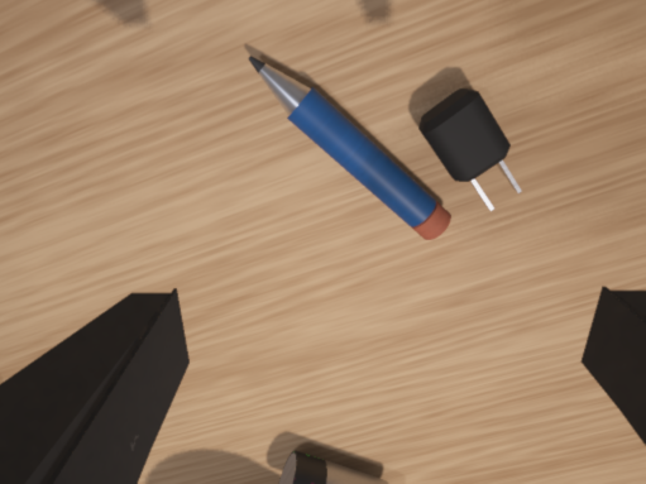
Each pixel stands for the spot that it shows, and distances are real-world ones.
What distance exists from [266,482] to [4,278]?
0.193m

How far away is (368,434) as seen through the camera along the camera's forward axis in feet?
0.846

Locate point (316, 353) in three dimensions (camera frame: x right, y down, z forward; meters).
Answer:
(-0.003, 0.060, 0.233)

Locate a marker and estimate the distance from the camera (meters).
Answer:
(355, 153), 0.171 meters

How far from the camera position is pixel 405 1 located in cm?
16.2

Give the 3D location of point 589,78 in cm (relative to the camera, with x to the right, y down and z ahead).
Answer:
(10.6, -6.5, 17.2)

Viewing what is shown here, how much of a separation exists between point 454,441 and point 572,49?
0.215 m

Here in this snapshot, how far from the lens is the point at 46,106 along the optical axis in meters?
0.181

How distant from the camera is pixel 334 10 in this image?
0.538ft

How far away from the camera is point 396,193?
178mm

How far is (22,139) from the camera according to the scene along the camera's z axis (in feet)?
0.616

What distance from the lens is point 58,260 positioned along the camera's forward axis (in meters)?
0.213

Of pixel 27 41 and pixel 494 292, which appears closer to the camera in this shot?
pixel 27 41

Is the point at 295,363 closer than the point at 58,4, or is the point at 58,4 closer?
the point at 58,4

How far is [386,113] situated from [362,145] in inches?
0.81

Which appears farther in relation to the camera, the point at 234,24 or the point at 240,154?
the point at 240,154

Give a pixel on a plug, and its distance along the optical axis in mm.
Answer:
(467, 138), 163 mm

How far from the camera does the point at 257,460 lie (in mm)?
270

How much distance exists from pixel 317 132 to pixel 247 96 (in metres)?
0.035
